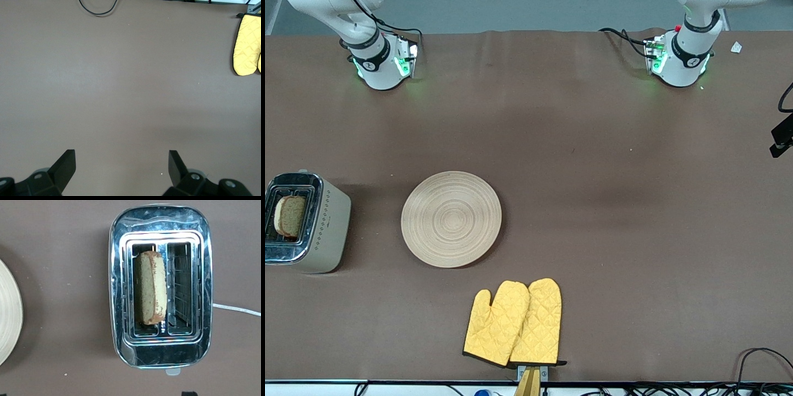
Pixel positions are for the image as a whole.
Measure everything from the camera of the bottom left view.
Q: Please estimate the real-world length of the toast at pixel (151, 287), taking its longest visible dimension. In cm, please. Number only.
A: 11
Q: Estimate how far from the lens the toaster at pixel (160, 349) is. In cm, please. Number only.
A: 44
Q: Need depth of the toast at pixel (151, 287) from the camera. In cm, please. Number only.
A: 41
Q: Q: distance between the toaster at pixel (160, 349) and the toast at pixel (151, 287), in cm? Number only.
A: 10
